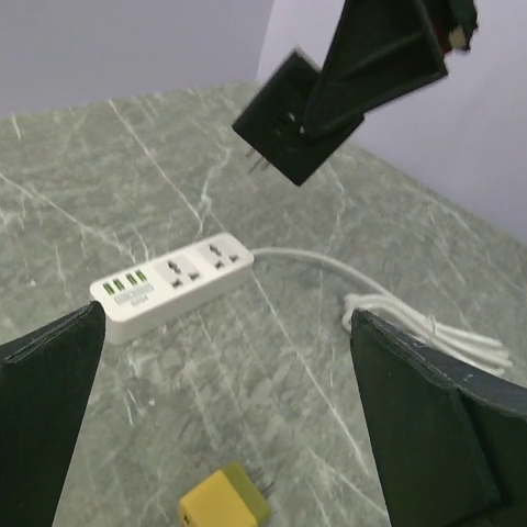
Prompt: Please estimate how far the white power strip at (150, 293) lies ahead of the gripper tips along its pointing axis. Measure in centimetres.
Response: Around 13.2 centimetres

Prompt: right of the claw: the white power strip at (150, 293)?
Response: No

